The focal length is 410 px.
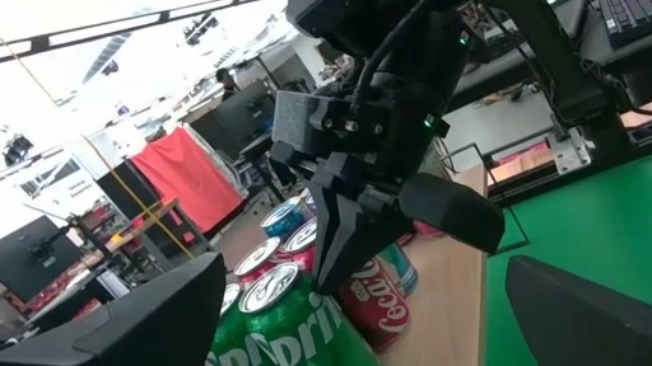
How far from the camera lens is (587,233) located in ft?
1.812

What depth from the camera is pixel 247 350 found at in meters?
0.309

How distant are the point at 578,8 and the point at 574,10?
0.012 metres

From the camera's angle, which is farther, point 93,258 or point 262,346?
point 93,258

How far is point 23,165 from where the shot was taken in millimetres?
4505

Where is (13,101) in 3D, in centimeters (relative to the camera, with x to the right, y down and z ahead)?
(-336.8, -88.3, 446.4)

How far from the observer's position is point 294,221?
414mm

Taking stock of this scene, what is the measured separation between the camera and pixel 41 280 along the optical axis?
2685mm

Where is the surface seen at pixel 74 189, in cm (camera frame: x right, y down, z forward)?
(-288.5, 8.2, 472.2)

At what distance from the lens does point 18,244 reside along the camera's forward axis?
270.1 centimetres

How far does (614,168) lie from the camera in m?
0.636

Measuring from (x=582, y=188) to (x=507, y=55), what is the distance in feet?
1.718

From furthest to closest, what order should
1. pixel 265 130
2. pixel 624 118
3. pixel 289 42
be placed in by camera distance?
1. pixel 289 42
2. pixel 265 130
3. pixel 624 118

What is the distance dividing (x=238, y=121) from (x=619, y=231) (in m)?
4.075

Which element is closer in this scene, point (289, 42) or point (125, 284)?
point (125, 284)

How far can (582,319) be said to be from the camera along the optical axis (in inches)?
3.06

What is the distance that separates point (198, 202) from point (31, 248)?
2.557m

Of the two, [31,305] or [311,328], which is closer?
[311,328]

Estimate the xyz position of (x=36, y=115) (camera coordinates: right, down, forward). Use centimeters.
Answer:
(-321.8, -75.5, 459.8)

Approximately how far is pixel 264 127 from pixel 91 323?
4454mm

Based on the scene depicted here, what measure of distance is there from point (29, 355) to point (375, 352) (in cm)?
33.8

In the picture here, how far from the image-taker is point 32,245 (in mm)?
2787

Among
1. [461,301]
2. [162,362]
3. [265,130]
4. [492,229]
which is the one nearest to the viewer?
[162,362]
